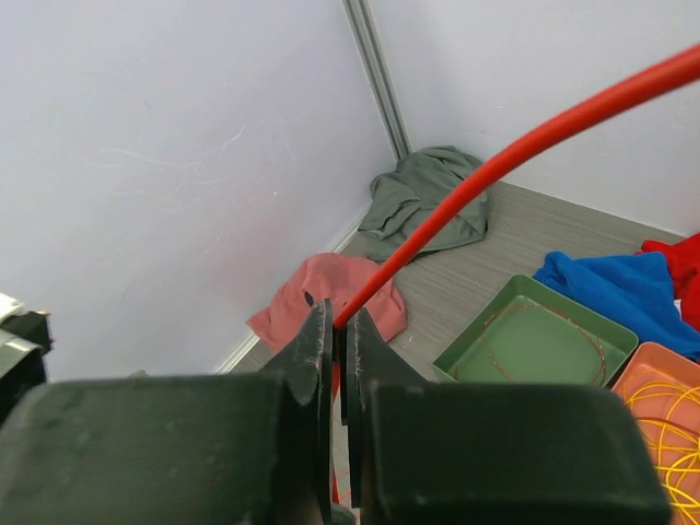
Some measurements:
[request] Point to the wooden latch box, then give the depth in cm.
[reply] Not in this picture.
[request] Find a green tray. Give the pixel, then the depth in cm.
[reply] (525,338), 64 cm
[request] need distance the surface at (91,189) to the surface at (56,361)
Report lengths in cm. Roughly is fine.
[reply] 27
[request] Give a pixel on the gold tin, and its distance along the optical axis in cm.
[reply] Can't see any gold tin.
